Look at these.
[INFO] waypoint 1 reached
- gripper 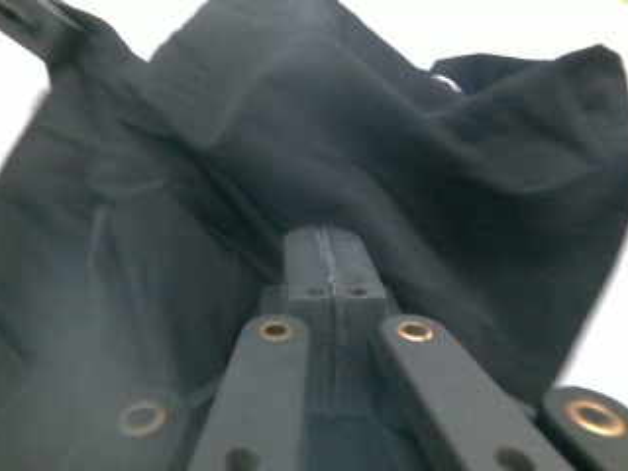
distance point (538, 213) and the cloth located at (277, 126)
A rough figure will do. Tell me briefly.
Approximately 10 centimetres.
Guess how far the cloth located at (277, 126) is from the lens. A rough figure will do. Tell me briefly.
Around 14 centimetres.
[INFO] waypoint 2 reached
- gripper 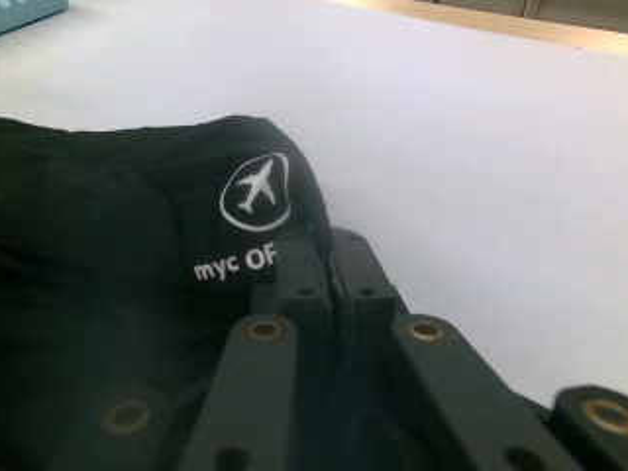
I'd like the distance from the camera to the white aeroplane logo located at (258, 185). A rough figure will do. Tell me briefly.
It's roughly 14 centimetres from the lens.
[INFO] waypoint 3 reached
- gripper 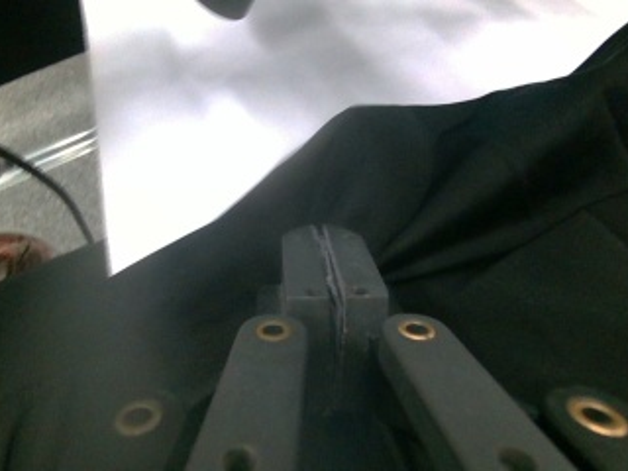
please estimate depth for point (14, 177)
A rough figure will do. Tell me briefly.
Estimated at 112 centimetres.
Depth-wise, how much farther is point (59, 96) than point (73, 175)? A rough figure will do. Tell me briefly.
Estimated 19 centimetres.
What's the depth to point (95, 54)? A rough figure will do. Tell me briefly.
The camera is 17 centimetres from point (95, 54).
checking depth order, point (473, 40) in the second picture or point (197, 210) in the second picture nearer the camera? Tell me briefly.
Point (197, 210) in the second picture, it seems.
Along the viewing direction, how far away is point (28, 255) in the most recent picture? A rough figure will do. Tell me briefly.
Estimated at 29 centimetres.
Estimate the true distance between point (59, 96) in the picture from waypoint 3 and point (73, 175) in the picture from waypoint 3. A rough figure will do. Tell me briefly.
approx 37 centimetres
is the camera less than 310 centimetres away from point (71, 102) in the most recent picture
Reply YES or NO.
YES
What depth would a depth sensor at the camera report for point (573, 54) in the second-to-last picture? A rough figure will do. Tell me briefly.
That's 32 centimetres.
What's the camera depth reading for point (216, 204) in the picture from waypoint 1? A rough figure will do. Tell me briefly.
It's about 16 centimetres away.
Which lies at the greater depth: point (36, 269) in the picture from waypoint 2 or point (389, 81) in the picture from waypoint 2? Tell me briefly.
Point (389, 81) in the picture from waypoint 2 is more distant.
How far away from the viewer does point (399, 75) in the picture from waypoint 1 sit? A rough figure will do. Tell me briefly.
That's 18 centimetres.
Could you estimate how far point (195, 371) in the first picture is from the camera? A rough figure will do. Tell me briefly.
The camera is 12 centimetres from point (195, 371) in the first picture.
